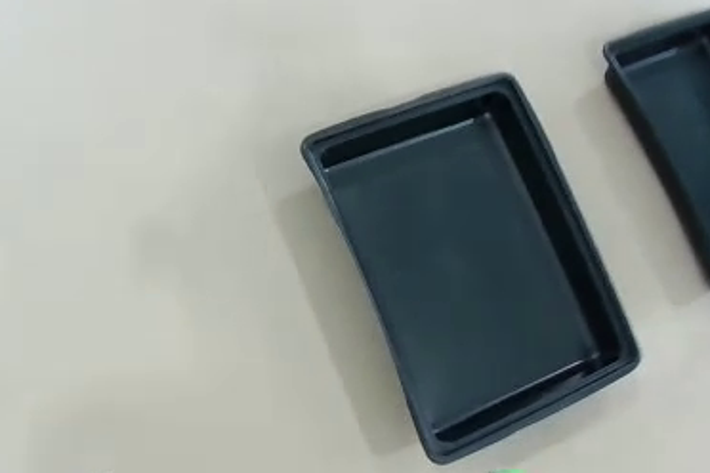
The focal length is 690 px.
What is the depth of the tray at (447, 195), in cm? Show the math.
Real size ≈ 19.0 cm
Opposite edges: (409, 103), (539, 418)
Size in the image = √((539 − 409)² + (418 − 103)²) = 341 px
Distance from the camera = focal length × real size / size in the image = 690 × 19.0 / 341 = 38.4 cm
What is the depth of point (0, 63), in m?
0.394
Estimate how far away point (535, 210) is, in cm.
39.9
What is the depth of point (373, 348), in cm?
38.1
